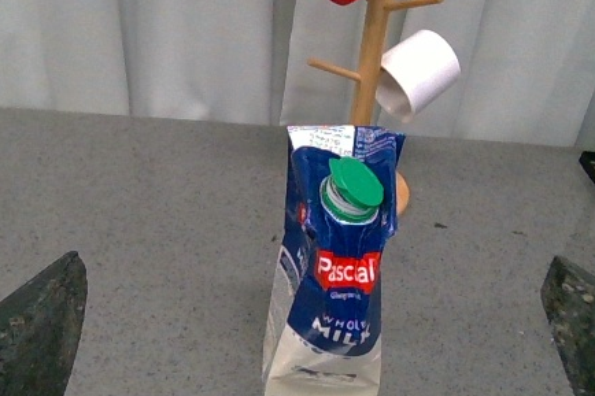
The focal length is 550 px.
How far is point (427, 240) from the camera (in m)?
0.54
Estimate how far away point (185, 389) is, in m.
0.39
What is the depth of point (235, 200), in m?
0.58
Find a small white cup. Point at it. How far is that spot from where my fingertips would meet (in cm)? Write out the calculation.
Where the fingertips would meet: pixel (315, 272), depth ≈ 10.2 cm
Small white cup: pixel (420, 67), depth ≈ 51.3 cm
Forward = object depth - fingertip depth = 51.3 - 10.2 = 41.1 cm
Right of the fingertips ≈ 14.0 cm
Down from the fingertips ≈ -11.7 cm
Total distance = √(forward² + right² + down²) = √(41.1² + 14.0² + (-11.7)²) = 45.0 cm
